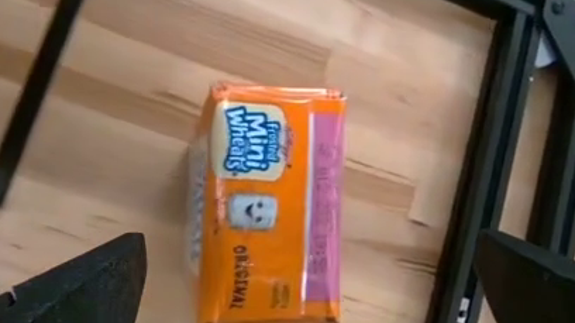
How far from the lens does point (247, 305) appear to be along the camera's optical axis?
126mm

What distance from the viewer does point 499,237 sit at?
0.327 ft

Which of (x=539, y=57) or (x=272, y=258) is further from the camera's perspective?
(x=539, y=57)

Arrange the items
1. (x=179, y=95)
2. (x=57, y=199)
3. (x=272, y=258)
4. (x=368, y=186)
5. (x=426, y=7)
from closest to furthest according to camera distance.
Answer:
(x=272, y=258) < (x=57, y=199) < (x=179, y=95) < (x=368, y=186) < (x=426, y=7)

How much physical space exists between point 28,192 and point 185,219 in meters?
0.079

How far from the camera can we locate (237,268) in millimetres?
126

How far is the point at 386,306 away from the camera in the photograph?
264 millimetres

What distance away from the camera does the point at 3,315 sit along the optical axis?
0.065 m

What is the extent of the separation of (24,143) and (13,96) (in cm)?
2.5

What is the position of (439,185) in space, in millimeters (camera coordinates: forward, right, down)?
(281, 92, 15)

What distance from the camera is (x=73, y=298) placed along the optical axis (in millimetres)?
74

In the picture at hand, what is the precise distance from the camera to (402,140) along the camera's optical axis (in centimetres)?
27.9

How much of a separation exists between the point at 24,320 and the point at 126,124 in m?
0.188

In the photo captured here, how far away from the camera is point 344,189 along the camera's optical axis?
10.48 inches

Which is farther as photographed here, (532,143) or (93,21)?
(532,143)

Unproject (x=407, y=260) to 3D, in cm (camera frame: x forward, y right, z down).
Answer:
(27.1, 7.1, 5.9)

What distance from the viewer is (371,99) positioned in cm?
27.6

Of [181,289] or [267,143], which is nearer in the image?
[267,143]

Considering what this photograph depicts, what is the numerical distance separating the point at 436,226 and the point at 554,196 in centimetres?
7.5

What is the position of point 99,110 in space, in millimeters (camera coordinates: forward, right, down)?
(237, -99, -27)

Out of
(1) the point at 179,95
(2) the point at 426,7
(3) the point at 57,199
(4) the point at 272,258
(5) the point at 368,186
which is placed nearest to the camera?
(4) the point at 272,258

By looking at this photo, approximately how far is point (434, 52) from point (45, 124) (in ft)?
0.756

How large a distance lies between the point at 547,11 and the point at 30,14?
301 mm
